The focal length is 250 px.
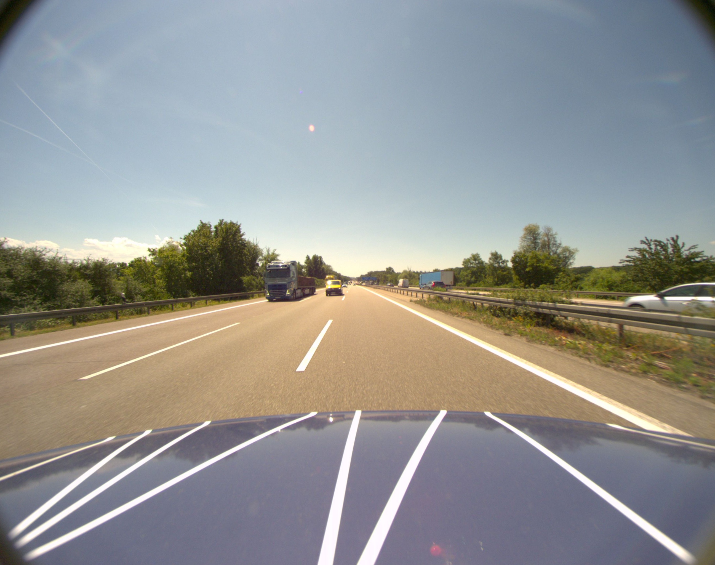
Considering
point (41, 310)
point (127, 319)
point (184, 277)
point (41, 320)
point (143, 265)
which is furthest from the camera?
point (184, 277)

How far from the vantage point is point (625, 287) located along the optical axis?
25067 mm

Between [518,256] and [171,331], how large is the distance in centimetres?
4555

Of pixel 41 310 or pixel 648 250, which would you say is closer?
pixel 41 310

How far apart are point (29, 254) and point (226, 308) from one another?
969 cm

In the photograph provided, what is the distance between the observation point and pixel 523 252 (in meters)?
43.5

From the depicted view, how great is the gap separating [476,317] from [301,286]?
2090cm

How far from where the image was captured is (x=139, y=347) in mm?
7158

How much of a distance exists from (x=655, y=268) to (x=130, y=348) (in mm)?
43617

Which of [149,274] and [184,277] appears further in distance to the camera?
[184,277]

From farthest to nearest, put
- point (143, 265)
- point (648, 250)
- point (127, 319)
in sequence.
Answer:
point (648, 250), point (143, 265), point (127, 319)

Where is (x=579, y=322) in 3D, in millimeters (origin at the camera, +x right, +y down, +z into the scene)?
(5231, 871, 5940)

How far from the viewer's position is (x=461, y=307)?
39.7 ft

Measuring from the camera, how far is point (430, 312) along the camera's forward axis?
1334cm

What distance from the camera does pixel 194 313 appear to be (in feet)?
50.9

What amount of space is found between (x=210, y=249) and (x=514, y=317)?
2986 cm

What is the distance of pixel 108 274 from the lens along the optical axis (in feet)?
54.4

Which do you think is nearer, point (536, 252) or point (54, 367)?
point (54, 367)

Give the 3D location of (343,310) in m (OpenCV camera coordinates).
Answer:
(-0.89, 1.46, 14.42)

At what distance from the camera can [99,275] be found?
53.0 ft

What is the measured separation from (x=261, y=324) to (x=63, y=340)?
629 cm

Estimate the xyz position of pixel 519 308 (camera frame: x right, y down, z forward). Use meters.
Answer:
(5.18, 0.76, 8.09)

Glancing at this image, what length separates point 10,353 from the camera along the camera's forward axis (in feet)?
23.1
